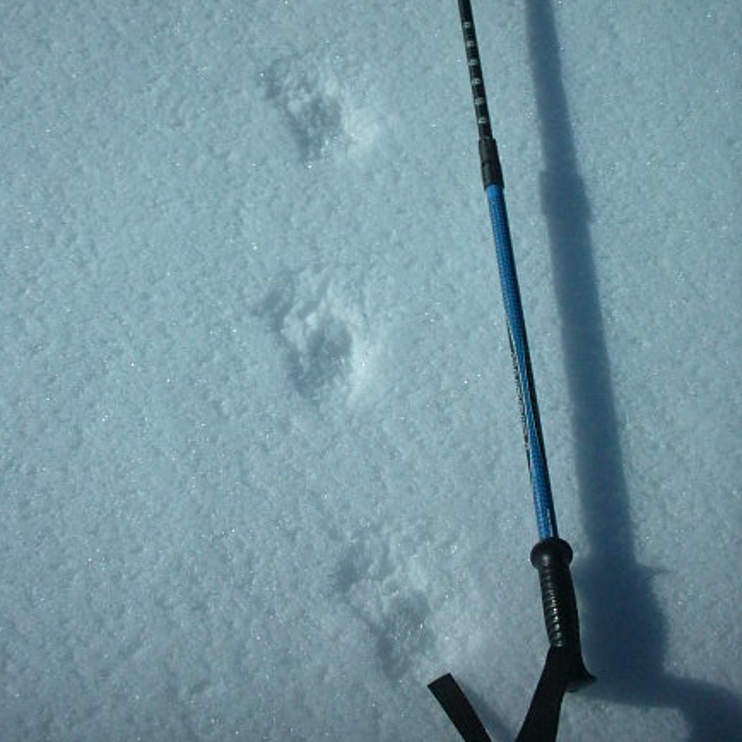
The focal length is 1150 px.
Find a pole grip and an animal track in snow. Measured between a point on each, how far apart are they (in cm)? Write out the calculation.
Pole grip: at (561, 604), depth ≈ 110.5 cm
Animal track in snow: at (387, 604), depth ≈ 119.2 cm
Gap across the image ≈ 16.6 cm
Depth gap = 119.2 − 110.5 = 8.7 cm
Total distance = √(gap across the image² + depth gap²) = √(16.6² + 8.7²) = 18.7 cm
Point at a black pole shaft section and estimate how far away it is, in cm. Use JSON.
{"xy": [472, 55], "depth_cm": 135.1}
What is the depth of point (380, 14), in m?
1.447
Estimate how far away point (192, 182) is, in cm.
135.1
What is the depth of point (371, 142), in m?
1.383
